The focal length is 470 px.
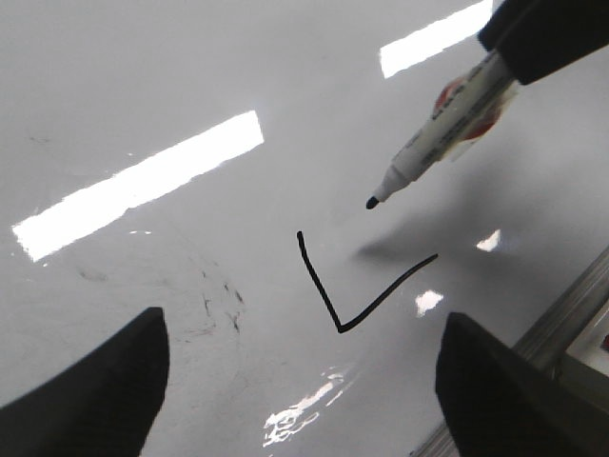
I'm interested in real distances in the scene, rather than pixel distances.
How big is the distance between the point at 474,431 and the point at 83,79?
0.224 m

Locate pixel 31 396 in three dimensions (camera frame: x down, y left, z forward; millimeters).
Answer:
(29, 43, 75)

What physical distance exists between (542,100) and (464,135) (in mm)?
187

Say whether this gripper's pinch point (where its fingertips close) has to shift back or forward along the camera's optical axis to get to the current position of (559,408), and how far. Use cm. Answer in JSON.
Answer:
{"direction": "back", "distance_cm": 4.3}

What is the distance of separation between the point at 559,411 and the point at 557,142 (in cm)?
30.6

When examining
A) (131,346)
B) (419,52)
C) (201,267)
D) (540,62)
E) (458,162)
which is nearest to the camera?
(131,346)

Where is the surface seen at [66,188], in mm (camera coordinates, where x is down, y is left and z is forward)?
(-9, 105, 209)

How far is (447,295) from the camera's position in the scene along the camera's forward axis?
0.252 meters

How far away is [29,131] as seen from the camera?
0.699 ft

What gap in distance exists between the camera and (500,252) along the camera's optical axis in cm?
27.6

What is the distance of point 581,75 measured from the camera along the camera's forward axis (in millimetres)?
380

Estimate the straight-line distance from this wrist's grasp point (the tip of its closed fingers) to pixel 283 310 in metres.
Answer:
0.104

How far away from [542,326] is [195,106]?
225 millimetres

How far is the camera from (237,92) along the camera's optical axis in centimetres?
25.9

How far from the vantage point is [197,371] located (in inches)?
7.74

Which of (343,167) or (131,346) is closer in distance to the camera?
(131,346)

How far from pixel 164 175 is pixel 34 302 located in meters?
0.077

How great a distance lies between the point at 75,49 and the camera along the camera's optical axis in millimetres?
236

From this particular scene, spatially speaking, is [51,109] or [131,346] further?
[51,109]

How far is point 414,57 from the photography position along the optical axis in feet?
1.044

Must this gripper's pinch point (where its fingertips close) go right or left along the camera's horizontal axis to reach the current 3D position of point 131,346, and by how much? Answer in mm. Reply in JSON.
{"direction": "left", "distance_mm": 33}

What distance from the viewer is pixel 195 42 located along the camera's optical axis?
0.262 meters

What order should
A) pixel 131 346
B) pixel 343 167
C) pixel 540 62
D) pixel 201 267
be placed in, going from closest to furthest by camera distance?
pixel 131 346 < pixel 540 62 < pixel 201 267 < pixel 343 167

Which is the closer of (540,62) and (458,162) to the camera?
(540,62)

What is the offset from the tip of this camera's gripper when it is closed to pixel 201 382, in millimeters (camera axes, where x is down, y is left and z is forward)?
(38, 43, 79)

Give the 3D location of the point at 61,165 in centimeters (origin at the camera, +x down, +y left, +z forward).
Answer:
(-2.0, 10.9, 21.2)

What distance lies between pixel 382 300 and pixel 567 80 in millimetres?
258
